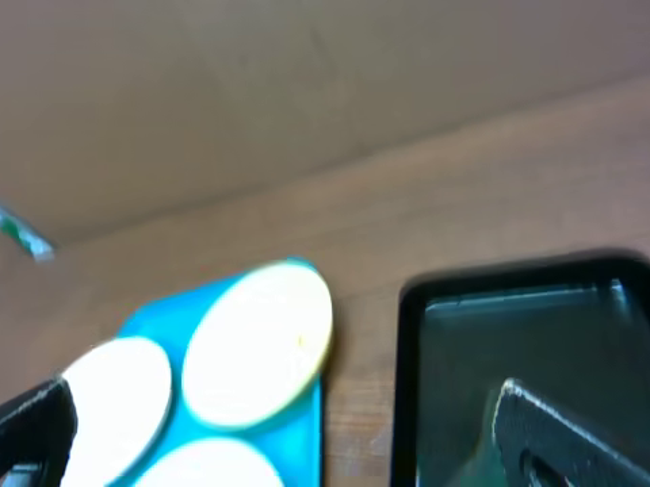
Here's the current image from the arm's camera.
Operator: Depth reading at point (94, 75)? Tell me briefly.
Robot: Point (94, 75) sits about 63.4 centimetres away.
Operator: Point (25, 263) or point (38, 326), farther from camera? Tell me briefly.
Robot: Point (25, 263) is the farther one.
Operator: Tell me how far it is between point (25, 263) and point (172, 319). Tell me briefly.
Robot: Close to 65.3 centimetres.
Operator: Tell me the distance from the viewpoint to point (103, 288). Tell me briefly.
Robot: Roughly 72.5 centimetres from the viewpoint.
